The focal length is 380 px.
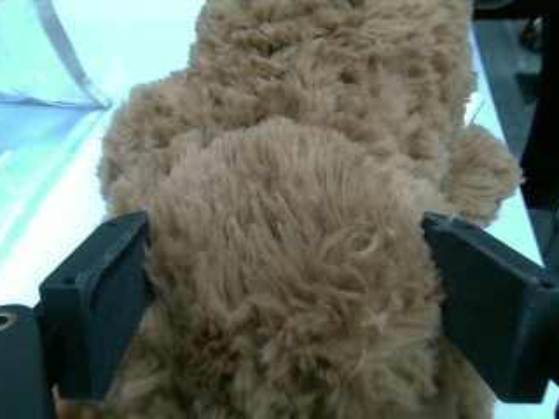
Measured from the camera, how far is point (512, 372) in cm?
7.0

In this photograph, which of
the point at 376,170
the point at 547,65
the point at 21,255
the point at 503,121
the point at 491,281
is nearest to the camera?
the point at 491,281

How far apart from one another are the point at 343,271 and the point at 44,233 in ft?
0.691

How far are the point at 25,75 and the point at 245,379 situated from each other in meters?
0.338

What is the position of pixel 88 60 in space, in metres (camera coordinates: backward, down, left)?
(-0.330, -0.136, 0.174)

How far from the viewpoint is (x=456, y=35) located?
0.153 m

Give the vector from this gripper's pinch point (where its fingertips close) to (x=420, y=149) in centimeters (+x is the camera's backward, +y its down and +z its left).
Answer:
(-1.4, -2.7, -4.5)

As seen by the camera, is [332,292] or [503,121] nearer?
[332,292]

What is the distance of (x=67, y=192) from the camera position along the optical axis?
0.788 ft

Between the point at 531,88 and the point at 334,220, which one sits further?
the point at 531,88

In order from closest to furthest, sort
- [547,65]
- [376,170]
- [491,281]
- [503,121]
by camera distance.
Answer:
[491,281] < [376,170] < [547,65] < [503,121]

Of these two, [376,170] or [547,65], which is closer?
[376,170]

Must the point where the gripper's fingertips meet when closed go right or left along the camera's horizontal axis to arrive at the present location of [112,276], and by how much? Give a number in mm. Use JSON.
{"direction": "left", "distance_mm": 32}

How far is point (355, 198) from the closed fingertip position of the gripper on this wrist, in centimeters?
2.9

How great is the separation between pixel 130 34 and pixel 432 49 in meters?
0.310

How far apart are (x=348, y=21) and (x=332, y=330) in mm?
116

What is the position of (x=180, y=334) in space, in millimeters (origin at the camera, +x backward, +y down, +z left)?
(-83, 28, 22)

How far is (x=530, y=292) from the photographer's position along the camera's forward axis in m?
0.067

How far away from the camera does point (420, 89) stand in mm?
139

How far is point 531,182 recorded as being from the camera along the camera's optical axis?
1.477 feet

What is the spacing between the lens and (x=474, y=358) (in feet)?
0.258

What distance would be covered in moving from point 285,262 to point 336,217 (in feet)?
0.054

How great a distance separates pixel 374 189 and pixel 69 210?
20.9 cm

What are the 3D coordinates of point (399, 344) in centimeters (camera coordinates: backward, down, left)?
(-8.1, 2.8, -2.5)

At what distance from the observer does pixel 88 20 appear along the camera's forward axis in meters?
0.373

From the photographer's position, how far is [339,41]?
0.139m

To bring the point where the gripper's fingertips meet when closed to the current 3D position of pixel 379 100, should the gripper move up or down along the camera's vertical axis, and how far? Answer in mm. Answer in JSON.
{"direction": "up", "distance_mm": 44}
